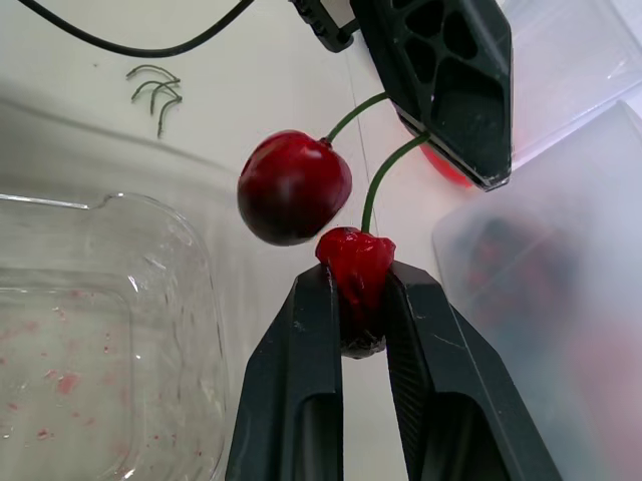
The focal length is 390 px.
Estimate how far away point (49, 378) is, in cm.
20.1
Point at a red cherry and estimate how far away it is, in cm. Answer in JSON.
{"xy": [295, 182], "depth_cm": 10.3}
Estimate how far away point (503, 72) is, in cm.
8.0
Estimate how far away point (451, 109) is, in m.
0.084
